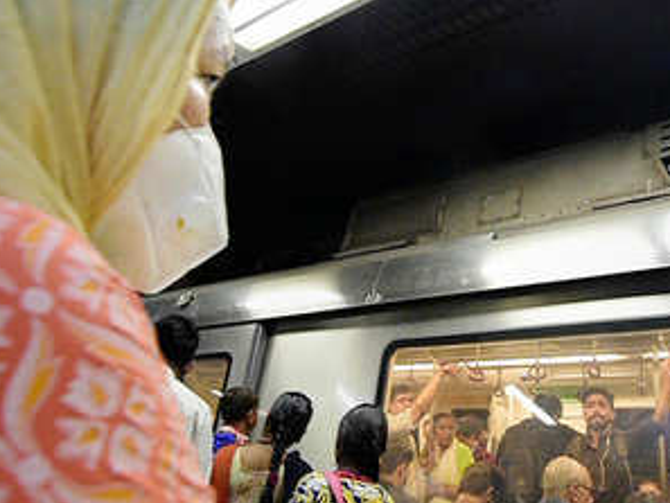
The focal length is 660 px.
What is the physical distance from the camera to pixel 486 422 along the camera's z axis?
2.55 m

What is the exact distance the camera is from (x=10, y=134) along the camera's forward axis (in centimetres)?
51

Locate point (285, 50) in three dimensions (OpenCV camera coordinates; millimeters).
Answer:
(-289, -1114, 3713)

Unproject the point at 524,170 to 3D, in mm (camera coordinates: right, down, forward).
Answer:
(994, -427, 3626)

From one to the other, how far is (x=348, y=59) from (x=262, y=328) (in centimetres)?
157

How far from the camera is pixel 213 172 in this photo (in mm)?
810

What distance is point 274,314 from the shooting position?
3.34 meters

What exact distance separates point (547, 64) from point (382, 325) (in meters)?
1.69

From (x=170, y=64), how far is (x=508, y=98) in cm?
351

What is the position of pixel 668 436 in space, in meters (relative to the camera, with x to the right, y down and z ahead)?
(1.05, 0.59, 2.17)

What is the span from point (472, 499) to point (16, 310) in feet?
7.83

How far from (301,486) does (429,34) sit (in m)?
2.34

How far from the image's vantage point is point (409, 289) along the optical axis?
286 centimetres

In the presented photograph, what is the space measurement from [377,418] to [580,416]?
27.8 inches

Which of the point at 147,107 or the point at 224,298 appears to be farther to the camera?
the point at 224,298

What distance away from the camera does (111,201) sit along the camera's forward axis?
61 centimetres

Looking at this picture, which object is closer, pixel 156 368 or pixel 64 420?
pixel 64 420

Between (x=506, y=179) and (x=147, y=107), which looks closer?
(x=147, y=107)

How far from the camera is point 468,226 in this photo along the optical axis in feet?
11.9

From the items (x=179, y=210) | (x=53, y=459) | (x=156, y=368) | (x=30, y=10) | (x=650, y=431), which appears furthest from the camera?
(x=650, y=431)

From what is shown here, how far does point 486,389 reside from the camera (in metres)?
2.60

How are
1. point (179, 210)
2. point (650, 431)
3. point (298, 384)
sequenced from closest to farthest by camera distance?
point (179, 210) < point (650, 431) < point (298, 384)

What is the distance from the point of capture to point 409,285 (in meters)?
2.87
